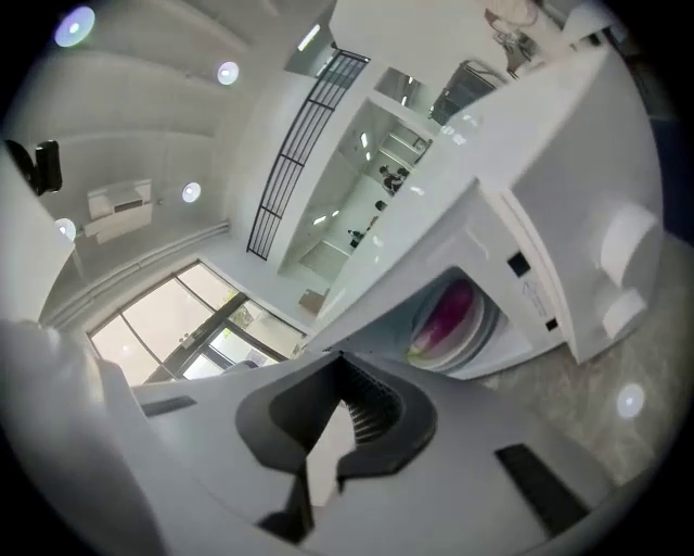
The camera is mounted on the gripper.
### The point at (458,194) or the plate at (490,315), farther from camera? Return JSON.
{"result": "plate at (490,315)"}

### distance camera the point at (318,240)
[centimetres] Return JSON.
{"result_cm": 670.8}

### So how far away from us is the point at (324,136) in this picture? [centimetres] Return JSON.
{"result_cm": 296.8}

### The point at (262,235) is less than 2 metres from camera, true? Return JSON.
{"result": false}

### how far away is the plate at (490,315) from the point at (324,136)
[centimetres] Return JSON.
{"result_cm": 421.9}

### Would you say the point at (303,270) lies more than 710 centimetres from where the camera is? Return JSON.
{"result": false}

